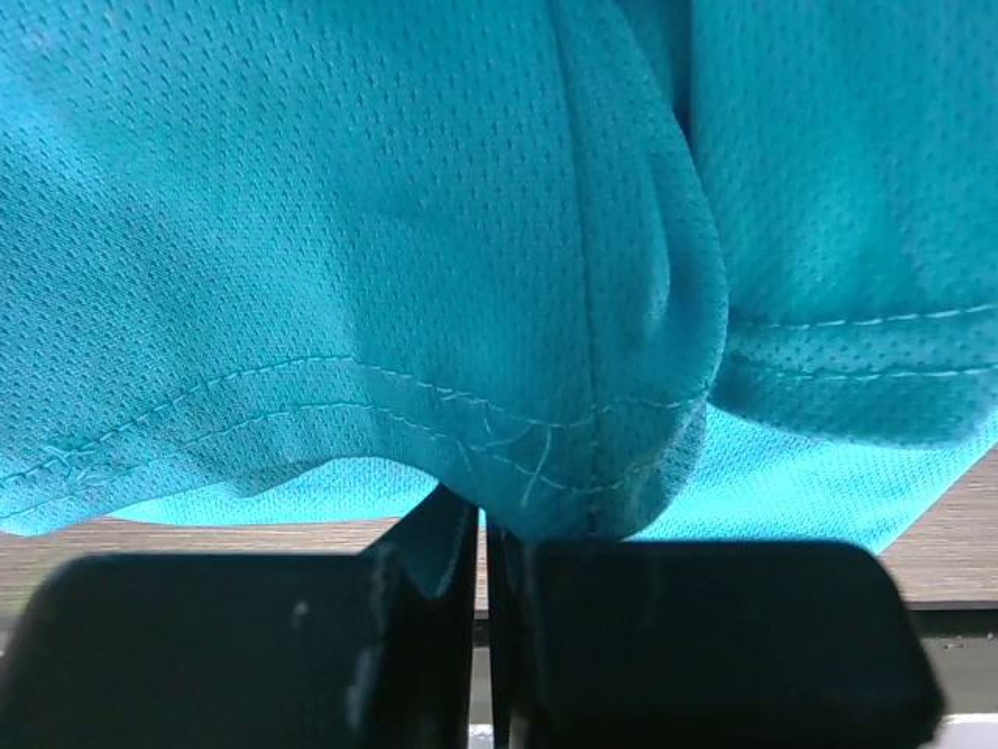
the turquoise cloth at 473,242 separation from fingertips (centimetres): 7.7
